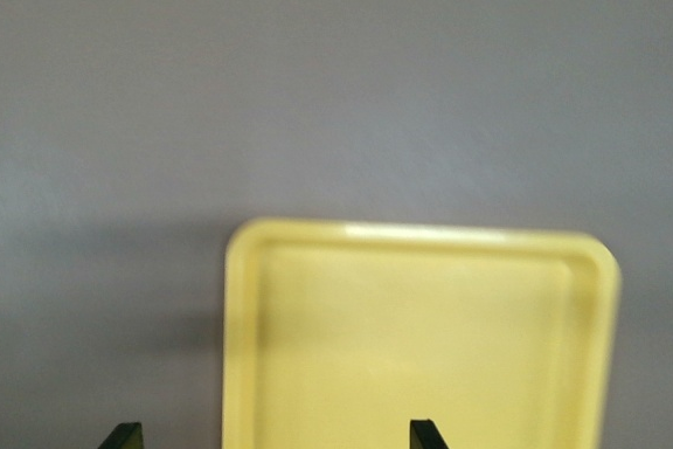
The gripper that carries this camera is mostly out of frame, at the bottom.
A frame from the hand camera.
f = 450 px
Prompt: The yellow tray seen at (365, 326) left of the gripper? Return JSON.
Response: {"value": false}

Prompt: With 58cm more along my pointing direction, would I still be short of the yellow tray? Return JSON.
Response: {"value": false}

